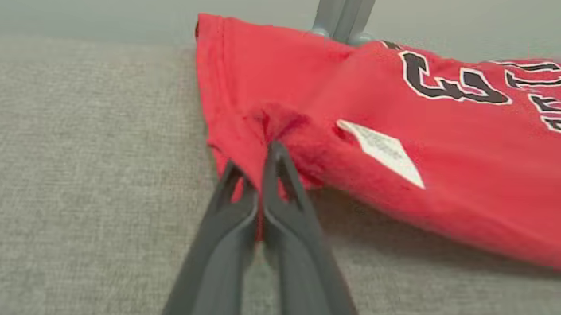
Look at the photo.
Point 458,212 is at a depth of 14 cm.
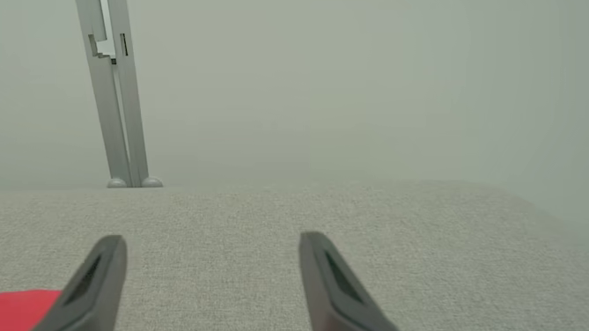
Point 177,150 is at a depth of 78 cm.
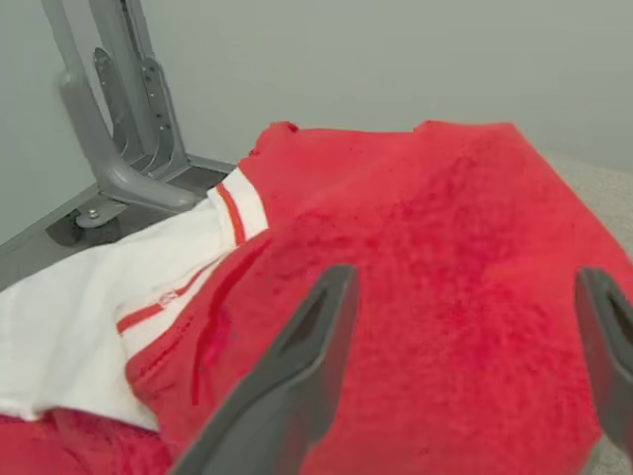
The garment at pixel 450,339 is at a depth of 15 cm.
